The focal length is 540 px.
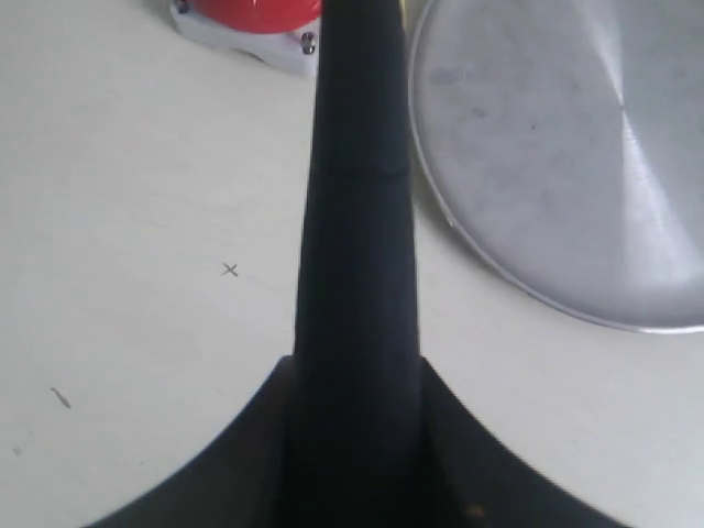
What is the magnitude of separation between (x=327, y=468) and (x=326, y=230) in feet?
0.12

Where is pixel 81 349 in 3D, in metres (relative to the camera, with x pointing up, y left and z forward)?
(-0.056, 0.141, 0.287)

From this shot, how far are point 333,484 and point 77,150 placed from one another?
0.953ft

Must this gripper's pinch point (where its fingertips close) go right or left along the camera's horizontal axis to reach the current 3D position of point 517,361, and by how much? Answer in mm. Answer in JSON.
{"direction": "right", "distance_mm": 90}

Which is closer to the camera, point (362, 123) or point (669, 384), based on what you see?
point (362, 123)

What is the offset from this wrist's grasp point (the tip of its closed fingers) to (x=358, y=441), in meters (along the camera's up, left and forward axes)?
(0.004, 0.000, -0.039)

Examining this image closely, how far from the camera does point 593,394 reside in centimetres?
29.7

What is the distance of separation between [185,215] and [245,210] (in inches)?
1.31

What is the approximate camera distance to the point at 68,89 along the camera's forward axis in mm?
312

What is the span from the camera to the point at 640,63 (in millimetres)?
332

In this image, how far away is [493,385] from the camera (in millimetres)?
295

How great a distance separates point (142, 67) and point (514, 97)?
0.715ft

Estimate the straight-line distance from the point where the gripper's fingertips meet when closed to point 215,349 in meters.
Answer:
0.19

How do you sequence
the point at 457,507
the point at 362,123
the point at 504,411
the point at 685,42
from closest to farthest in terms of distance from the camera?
the point at 457,507 < the point at 362,123 < the point at 504,411 < the point at 685,42

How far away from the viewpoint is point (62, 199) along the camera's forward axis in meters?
0.30

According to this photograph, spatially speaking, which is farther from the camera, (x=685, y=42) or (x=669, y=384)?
(x=685, y=42)

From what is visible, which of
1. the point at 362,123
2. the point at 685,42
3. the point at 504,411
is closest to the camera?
the point at 362,123

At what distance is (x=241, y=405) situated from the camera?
28.5 centimetres

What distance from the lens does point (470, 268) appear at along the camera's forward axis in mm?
305

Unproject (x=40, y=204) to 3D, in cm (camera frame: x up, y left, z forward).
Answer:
(2.1, 16.9, 29.9)

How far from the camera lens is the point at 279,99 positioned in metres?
0.32

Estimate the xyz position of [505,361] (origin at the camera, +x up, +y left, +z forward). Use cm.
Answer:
(-6.5, -8.5, 29.7)

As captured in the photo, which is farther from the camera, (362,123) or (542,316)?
(542,316)

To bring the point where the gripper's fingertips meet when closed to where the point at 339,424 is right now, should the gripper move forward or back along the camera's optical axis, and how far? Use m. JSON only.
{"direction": "back", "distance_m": 0.036}

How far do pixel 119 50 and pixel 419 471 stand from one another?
31.7cm

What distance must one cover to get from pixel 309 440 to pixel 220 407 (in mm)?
221

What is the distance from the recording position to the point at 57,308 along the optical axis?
0.29m
